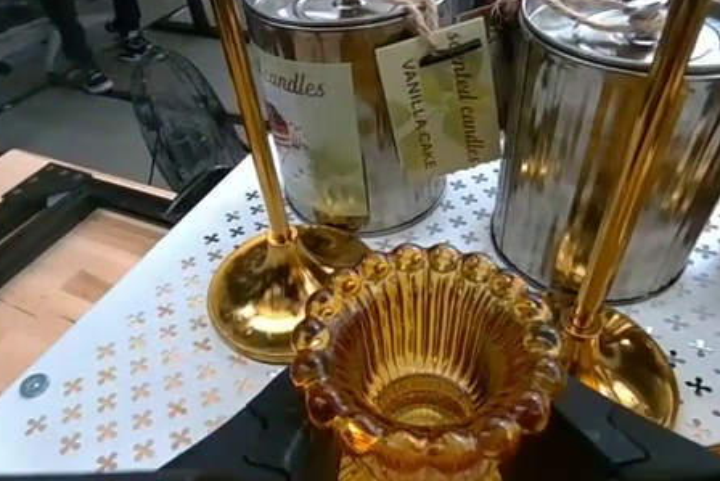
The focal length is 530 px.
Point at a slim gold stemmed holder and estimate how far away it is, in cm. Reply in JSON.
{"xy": [277, 269], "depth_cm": 18.2}
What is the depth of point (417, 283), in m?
0.086
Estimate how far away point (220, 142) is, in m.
1.631
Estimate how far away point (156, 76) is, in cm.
149.0
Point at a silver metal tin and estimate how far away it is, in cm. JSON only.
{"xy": [580, 68], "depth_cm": 13.6}
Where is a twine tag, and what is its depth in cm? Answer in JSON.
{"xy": [437, 82], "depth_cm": 16.7}
